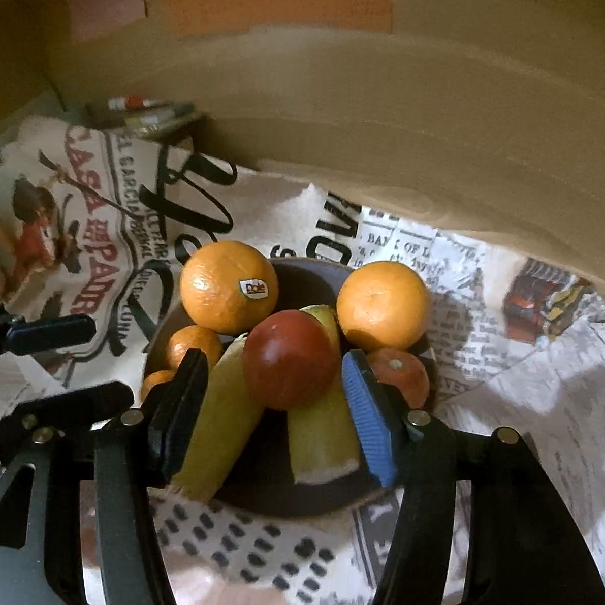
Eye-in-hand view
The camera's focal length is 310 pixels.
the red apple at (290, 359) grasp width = 47 mm
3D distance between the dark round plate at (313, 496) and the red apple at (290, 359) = 82 mm
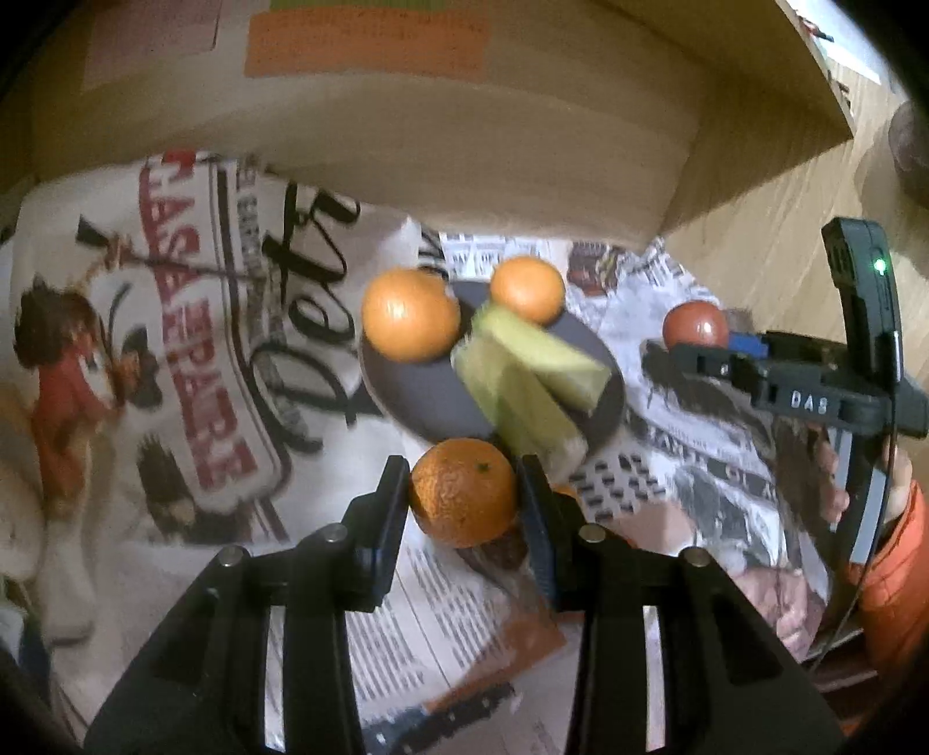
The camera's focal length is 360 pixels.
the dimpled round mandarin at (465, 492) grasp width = 33 mm
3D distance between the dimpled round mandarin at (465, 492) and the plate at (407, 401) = 121 mm
